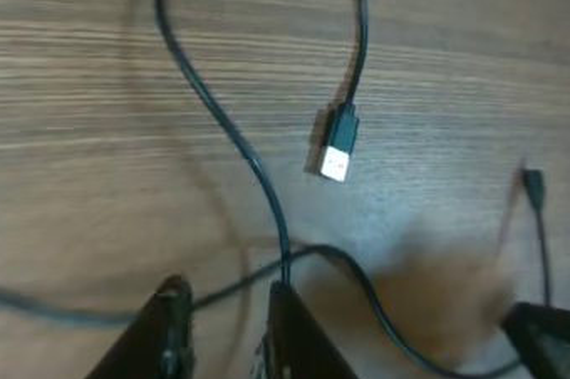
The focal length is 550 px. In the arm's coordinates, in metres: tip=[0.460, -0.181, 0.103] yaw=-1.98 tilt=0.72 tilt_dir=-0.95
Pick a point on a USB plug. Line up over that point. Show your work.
USB plug: at (336, 140)
Where the gripper would land: (102, 245)
Offset right in the image ≈ 0.098 m
Offset up in the image ≈ 0.043 m
Image right, in the arm's axes = (cos(yaw), sin(yaw)) = (cos(-1.98), sin(-1.98)) = (-0.398, -0.917)
Image up, in the arm's axes = (-sin(yaw), cos(yaw)) = (0.917, -0.398)
Move = offset right × image right + offset up × image up = 0.098 × (-0.398, -0.917) + 0.043 × (0.917, -0.398) = (0.000, -0.107) m
New position = tip + move = (0.460, -0.181) + (0.000, -0.107) = (0.460, -0.288) m
Length of the move = √(0.000² + (-0.107)²) = 0.107 m
Lined up already (within 0.02 m)? 0.107 ≥ 0.02, so no
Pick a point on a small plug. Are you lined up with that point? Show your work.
Small plug: at (532, 188)
Where the gripper would land: (102, 245)
Offset right in the image ≈ 0.231 m
Offset up in the image ≈ 0.023 m
Image right, in the arm's axes = (cos(yaw), sin(yaw)) = (cos(-1.98), sin(-1.98)) = (-0.398, -0.917)
Image up, in the arm's axes = (-sin(yaw), cos(yaw)) = (0.917, -0.398)
Move = offset right × image right + offset up × image up = 0.231 × (-0.398, -0.917) + 0.023 × (0.917, -0.398) = (-0.071, -0.221) m
New position = tip + move = (0.460, -0.181) + (-0.071, -0.221) = (0.389, -0.402) m
Length of the move = √((-0.071)² + (-0.221)²) = 0.232 m
Lined up (within 0.02 m)? 0.232 ≥ 0.02, so no
